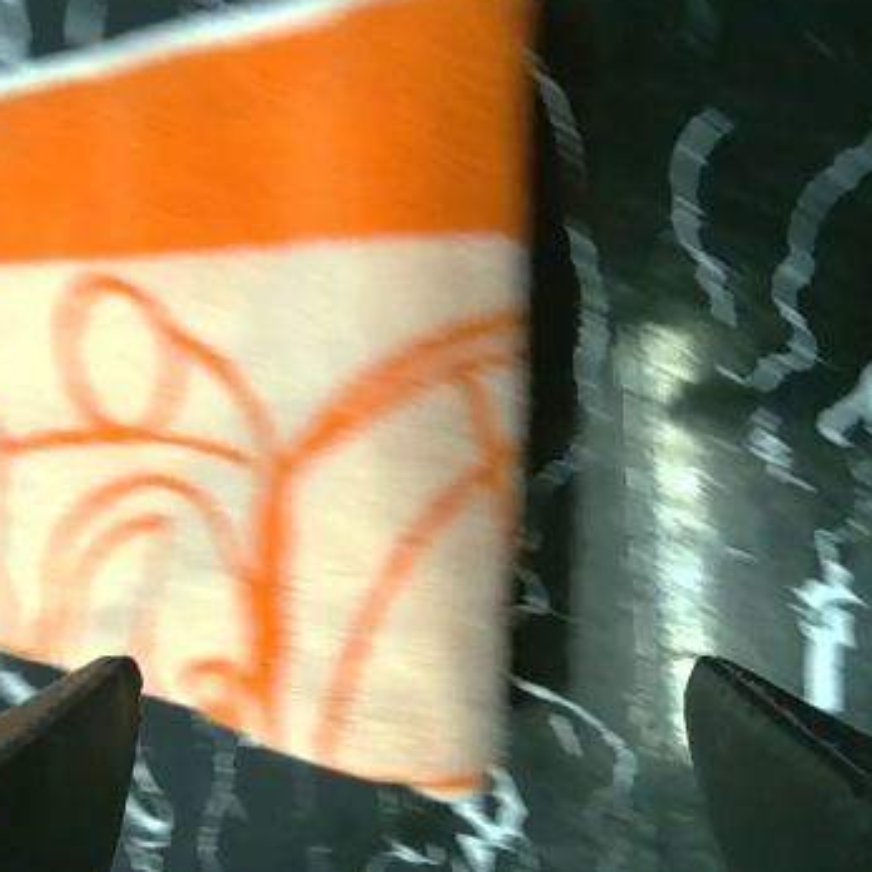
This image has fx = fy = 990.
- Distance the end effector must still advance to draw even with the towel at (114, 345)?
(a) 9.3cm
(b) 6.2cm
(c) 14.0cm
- (c)
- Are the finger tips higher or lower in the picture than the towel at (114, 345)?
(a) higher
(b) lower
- (b)
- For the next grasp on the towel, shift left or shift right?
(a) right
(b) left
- (b)
